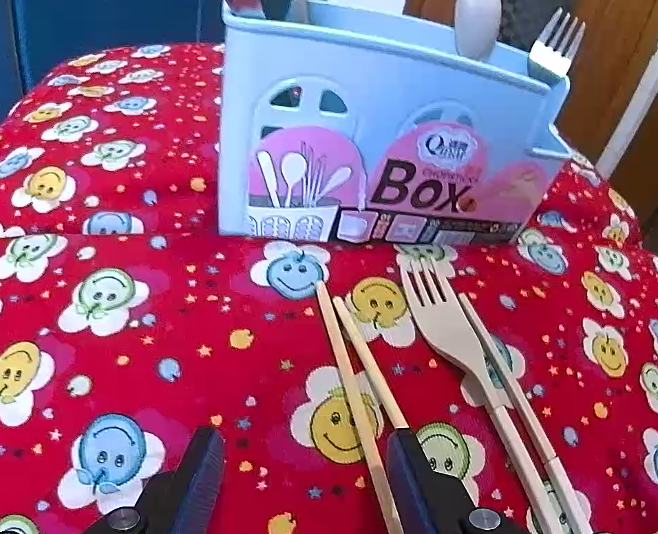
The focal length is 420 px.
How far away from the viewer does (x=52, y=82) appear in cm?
31.2

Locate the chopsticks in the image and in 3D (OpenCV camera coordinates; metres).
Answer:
(349, 379), at (0.008, 0.042, 0.157)

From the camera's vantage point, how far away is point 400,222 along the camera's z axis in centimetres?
21.9

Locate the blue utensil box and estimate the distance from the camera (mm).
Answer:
(380, 146), 182 mm

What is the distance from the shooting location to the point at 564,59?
20.8 cm

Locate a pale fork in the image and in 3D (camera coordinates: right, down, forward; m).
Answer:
(447, 330), at (0.052, 0.027, 0.181)

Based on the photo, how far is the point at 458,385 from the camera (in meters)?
0.168

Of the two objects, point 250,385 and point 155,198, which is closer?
point 250,385

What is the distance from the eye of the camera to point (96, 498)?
0.111 metres

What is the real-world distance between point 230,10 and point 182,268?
0.375 feet

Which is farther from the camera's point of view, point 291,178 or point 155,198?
point 155,198

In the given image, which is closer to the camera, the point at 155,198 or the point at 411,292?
the point at 411,292

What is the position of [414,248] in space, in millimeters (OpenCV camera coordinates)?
(46, -10, 226)

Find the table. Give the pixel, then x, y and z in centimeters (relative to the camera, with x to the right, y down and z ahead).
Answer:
(43, 352), at (-11.5, 3.1, 14.1)

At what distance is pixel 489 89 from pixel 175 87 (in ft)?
0.866

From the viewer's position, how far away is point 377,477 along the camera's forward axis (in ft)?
0.436

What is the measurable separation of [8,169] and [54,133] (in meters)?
0.050

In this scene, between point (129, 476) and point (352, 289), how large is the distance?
12.3 cm

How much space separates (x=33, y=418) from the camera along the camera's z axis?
0.123 m

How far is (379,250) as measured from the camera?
22.0cm

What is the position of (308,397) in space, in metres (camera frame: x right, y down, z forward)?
(-0.007, 0.048, 0.153)
